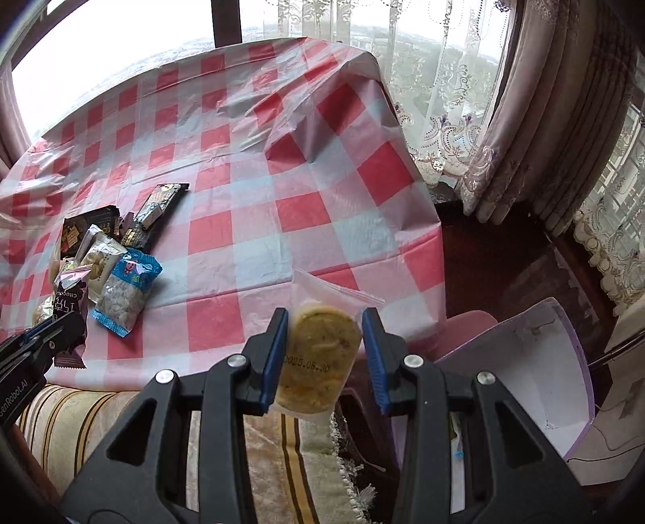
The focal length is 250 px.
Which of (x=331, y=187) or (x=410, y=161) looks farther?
(x=331, y=187)

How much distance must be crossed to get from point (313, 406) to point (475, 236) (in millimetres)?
1298

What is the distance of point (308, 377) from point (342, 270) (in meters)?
0.14

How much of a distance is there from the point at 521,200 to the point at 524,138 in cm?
71.1

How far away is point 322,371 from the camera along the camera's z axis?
0.368 ft

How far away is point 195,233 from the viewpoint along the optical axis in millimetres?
266

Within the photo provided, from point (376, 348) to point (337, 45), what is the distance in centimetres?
43.1

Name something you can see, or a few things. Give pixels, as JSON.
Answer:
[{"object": "white box", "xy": [536, 362]}, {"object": "clear-wrapped biscuit", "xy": [318, 355]}]

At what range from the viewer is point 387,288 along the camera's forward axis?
232mm

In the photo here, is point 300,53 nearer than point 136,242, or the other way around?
point 136,242

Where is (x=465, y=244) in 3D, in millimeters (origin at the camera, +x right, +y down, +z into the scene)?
(696, -33, 1103)

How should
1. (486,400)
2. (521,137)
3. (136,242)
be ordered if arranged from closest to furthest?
1. (486,400)
2. (136,242)
3. (521,137)

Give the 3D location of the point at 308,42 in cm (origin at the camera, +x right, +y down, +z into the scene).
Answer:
(-3.6, -43.4, 38.0)

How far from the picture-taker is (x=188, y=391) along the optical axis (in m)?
0.06

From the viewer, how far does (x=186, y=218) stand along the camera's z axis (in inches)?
11.08

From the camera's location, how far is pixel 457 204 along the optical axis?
1.08 metres

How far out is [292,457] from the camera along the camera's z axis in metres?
0.12

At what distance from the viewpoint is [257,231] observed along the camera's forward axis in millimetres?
269
